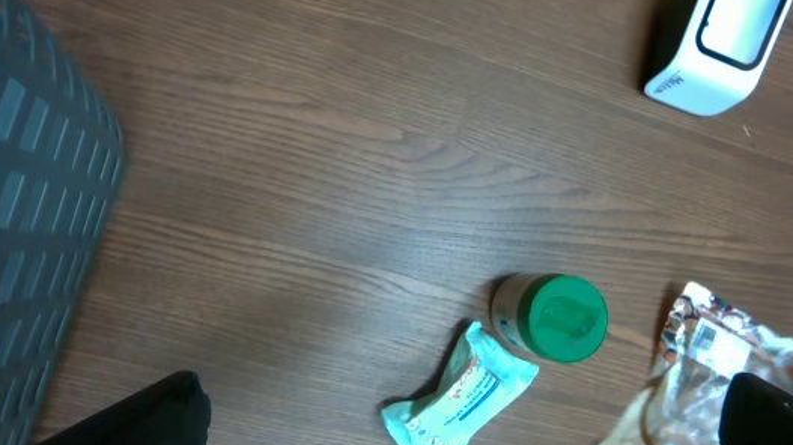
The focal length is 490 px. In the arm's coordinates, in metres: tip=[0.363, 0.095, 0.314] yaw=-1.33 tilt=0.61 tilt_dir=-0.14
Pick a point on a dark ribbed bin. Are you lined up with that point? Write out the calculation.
Dark ribbed bin: at (23, 212)
Going straight down, the gripper lands at: (345, 306)
Gap right in the image ≈ -0.170 m
Gap up in the image ≈ 0.054 m
Image right, in the arm's axes = (cos(yaw), sin(yaw)) = (cos(-1.33), sin(-1.33)) = (0.238, -0.971)
Image up, in the arm's axes = (-sin(yaw), cos(yaw)) = (0.971, 0.238)
Move = gap right · image right + gap up · image up = -0.170 · (0.238, -0.971) + 0.054 · (0.971, 0.238) = (0.012, 0.178) m
New position = tip + move = (0.363, 0.095) + (0.012, 0.178) = (0.375, 0.273) m
Distance to move = √(0.012² + 0.178²) = 0.178 m
Lined up (within 0.02 m)? 0.178 ≥ 0.02, so no
